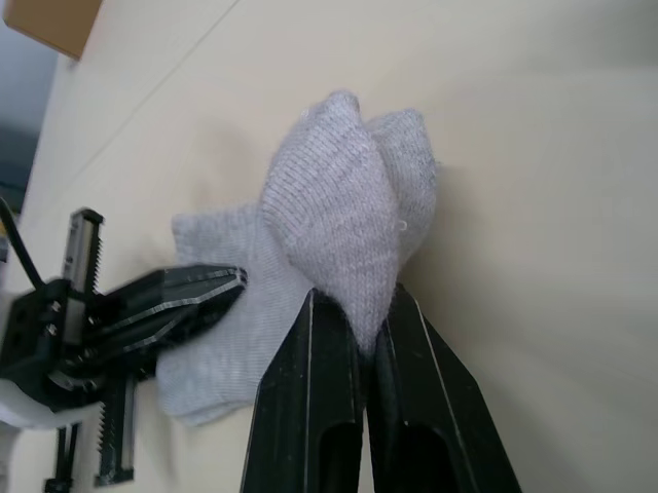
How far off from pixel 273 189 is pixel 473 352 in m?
0.064

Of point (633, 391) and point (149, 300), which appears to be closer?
point (633, 391)

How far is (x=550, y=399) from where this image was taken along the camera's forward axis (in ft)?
0.284

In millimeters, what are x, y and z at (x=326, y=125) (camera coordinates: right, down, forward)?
(0, -23, 78)

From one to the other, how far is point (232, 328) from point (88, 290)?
0.229ft

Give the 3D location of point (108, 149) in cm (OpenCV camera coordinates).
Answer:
(-22.3, -9.6, 40.4)

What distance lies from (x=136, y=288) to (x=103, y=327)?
0.066 feet

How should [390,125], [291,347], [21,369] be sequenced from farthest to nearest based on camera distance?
[21,369] → [390,125] → [291,347]

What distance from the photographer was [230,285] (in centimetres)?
15.5

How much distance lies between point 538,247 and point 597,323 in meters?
0.020

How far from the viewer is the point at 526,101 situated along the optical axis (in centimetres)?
10.3

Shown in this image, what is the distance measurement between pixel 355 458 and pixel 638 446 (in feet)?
0.188

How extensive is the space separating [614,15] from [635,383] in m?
0.084

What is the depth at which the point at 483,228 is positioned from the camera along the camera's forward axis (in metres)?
0.102

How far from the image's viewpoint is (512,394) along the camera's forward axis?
0.301 feet

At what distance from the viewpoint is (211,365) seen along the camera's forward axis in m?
0.158

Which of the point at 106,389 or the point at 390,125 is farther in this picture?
the point at 106,389

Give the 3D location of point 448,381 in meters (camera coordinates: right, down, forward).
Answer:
(0.018, 0.021, 0.062)

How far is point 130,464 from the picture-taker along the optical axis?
158mm

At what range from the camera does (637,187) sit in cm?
8.4

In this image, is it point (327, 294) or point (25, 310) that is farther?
point (25, 310)

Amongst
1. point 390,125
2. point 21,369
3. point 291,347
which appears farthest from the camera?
point 21,369

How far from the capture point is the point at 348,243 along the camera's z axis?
7.0 centimetres
